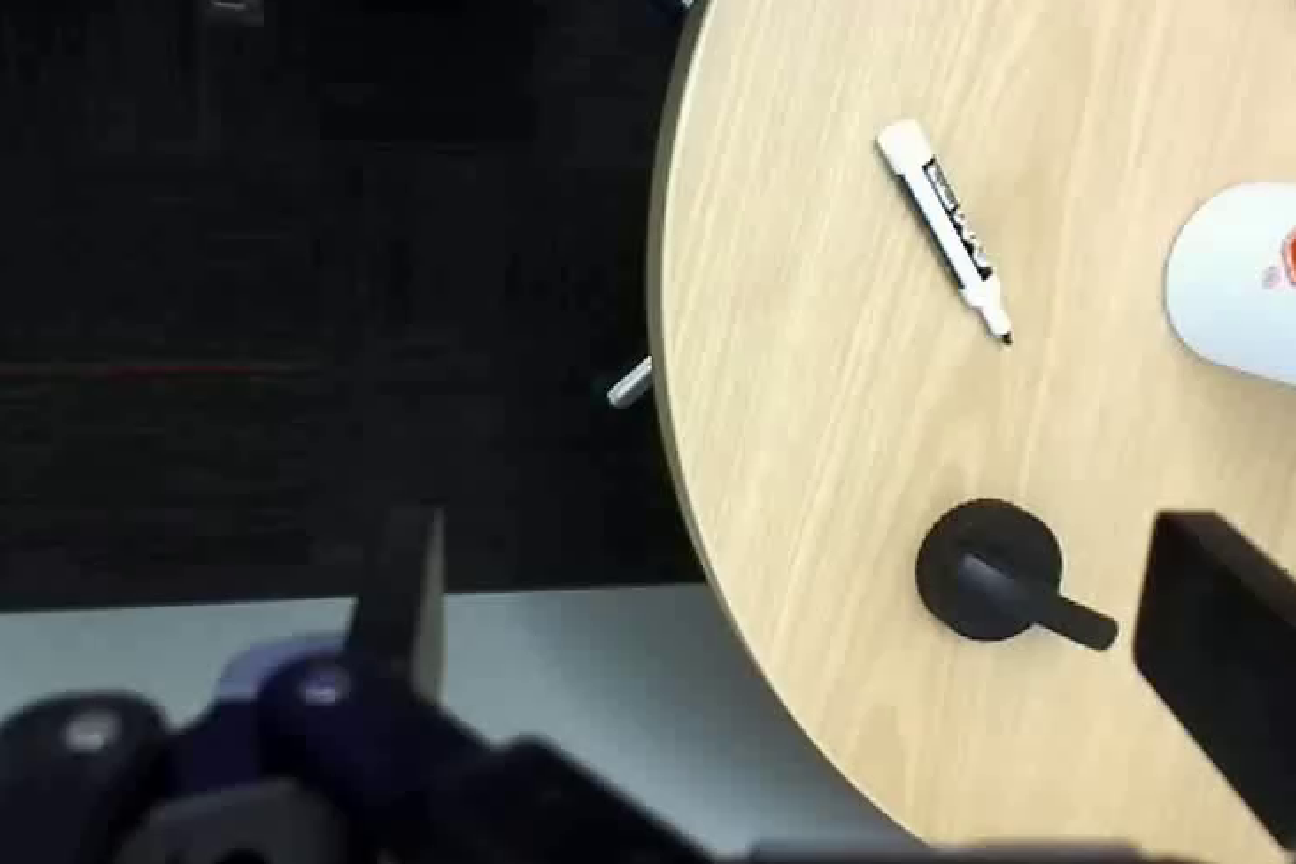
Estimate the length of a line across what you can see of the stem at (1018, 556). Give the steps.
Actual size ≈ 6.1 cm
Edges: (1013, 636), (1021, 509)
Size in the image = √((1021 - 1013)² + (636 - 509)²) = 127 px
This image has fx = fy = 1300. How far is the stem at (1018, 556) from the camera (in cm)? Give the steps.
Depth = focal length · actual size / size in the image = 1300 · 6.1 / 127 = 62.4 cm
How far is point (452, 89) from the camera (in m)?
1.263
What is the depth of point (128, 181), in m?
1.221
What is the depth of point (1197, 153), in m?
0.622
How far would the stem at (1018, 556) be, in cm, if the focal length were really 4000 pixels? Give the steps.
Depth = focal length · actual size / size in the image = 4000 · 6.1 / 127 = 192.1 cm
